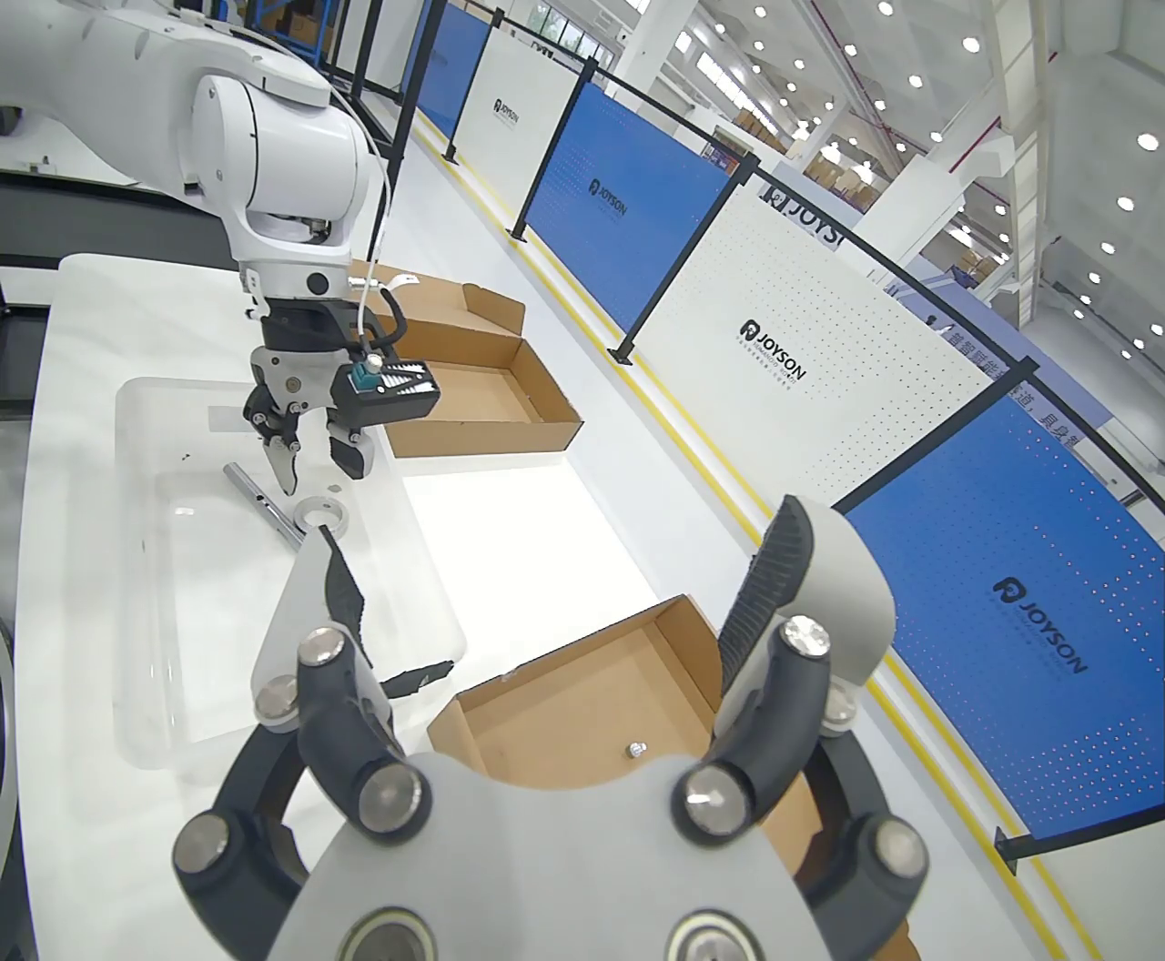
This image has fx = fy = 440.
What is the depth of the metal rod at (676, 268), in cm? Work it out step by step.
Actual size ≈ 114.4 cm
Edges: (617, 360), (751, 153)
Apparent size = sqrt((751 - 617)^2 + (360 - 153)^2) = 247 px
Distance from the camera = focal length * actual size / apparent size = 440 * 114.4 / 247 = 203.8 cm
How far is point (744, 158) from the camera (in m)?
1.925
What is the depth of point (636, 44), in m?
3.021
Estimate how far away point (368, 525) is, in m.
0.449
